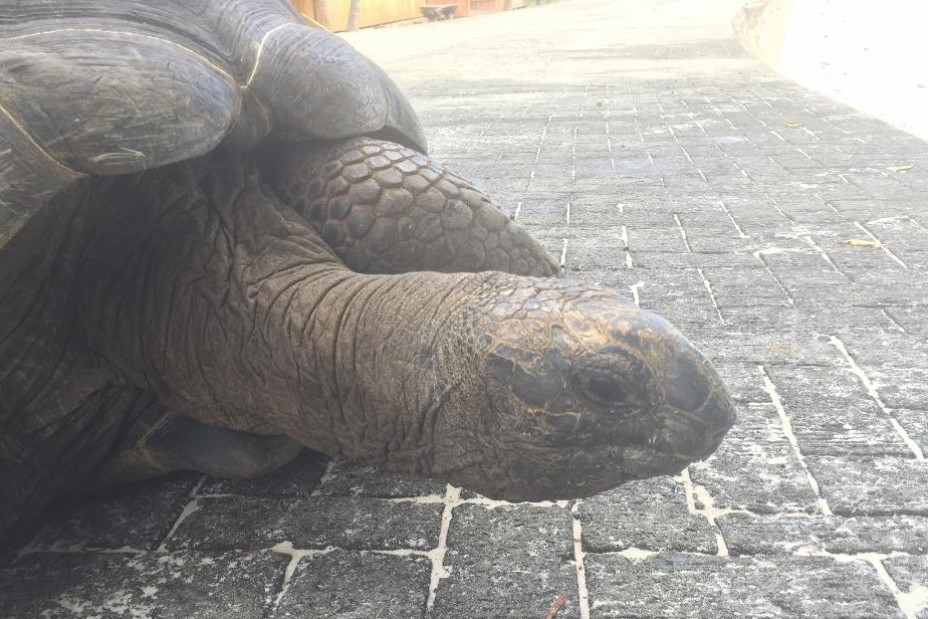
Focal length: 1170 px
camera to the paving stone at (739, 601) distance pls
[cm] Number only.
74.9

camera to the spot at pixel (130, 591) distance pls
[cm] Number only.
77.7

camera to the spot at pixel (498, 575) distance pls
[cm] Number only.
78.1

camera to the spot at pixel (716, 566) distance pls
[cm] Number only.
78.2

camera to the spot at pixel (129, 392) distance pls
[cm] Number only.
85.3

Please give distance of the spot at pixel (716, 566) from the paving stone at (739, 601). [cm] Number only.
3.8

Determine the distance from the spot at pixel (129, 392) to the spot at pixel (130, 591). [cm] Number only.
15.4

